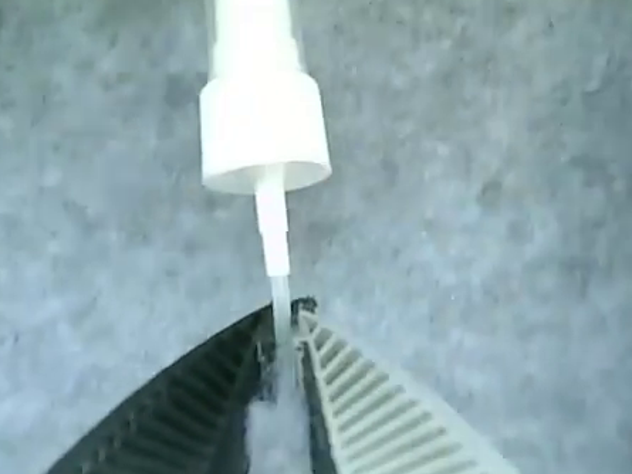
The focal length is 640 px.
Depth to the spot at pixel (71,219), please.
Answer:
About 17.0 centimetres.
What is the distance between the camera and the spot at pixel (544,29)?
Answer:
I'd say 15.2 centimetres.
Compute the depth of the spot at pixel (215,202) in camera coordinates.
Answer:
Maybe 16.6 centimetres.
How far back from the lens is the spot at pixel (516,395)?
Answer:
I'd say 16.8 centimetres.
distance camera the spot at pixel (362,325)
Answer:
16.8 centimetres or so.
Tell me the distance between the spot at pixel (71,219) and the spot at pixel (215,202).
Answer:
Around 4.0 centimetres.
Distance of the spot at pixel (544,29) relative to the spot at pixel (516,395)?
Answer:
9.1 centimetres
